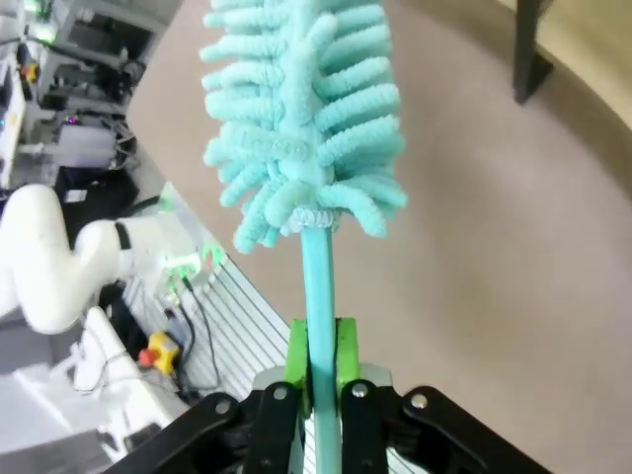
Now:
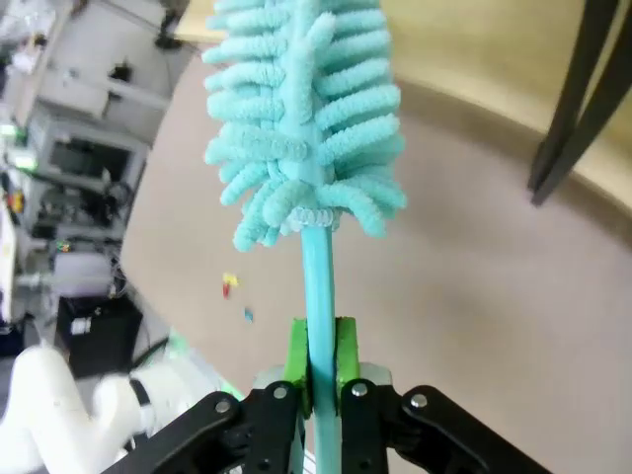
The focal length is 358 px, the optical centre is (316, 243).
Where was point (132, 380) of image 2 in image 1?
[118, 224]
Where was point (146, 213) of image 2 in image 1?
[159, 70]
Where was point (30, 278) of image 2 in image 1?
[33, 147]
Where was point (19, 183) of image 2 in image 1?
[35, 55]
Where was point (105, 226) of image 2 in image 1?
[115, 101]
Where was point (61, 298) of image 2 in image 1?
[61, 168]
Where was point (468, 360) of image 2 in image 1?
[431, 230]
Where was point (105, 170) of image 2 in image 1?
[123, 48]
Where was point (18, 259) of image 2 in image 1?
[23, 129]
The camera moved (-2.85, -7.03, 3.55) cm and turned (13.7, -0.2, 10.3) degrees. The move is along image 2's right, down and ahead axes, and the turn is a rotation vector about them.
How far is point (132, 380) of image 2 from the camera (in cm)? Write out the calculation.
In image 1: (118, 224)
Lens distortion: too large to triangulate
Depth ≈ 54.8 cm
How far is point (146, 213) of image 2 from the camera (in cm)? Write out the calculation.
In image 1: (159, 70)
Lens distortion: too large to triangulate
Depth ≈ 60.5 cm
